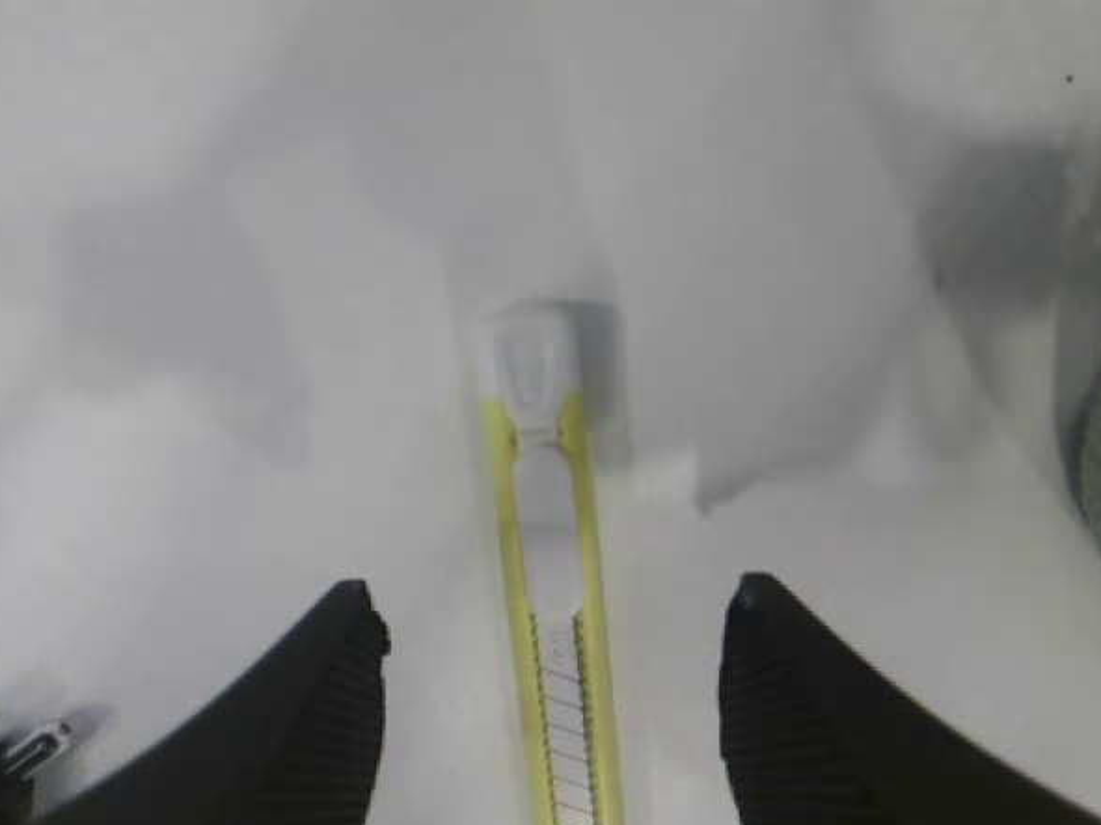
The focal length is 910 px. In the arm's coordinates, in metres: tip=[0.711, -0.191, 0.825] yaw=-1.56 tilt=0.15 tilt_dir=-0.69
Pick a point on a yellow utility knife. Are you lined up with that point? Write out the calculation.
Yellow utility knife: at (554, 617)
Spot straight below the gripper: (536, 548)
Offset right in the image ≈ 0.003 m
Offset up in the image ≈ -0.012 m
Image right, in the arm's axes = (cos(yaw), sin(yaw)) = (cos(-1.56), sin(-1.56)) = (0.011, -1.000)
Image up, in the arm's axes = (-sin(yaw), cos(yaw)) = (1.000, 0.011)
Move = offset right × image right + offset up × image up = 0.003 × (0.011, -1.000) + (-0.012) × (1.000, 0.011) = (-0.012, -0.003) m
New position = tip + move = (0.711, -0.191) + (-0.012, -0.003) = (0.699, -0.194) m
Distance to move = √((-0.012)² + (-0.003)²) = 0.012 m
Lined up (within 0.02 m)? 0.012 < 0.02, so yes
